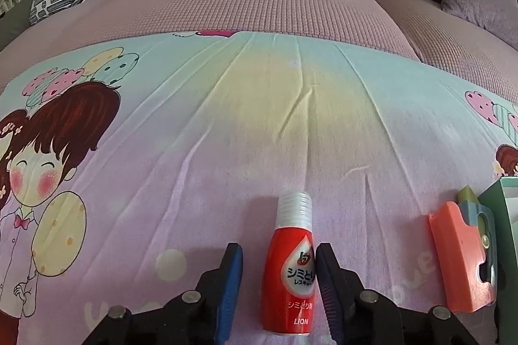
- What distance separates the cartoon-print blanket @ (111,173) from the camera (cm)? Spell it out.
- Fifteen centimetres
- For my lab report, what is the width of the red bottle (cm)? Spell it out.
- Two centimetres
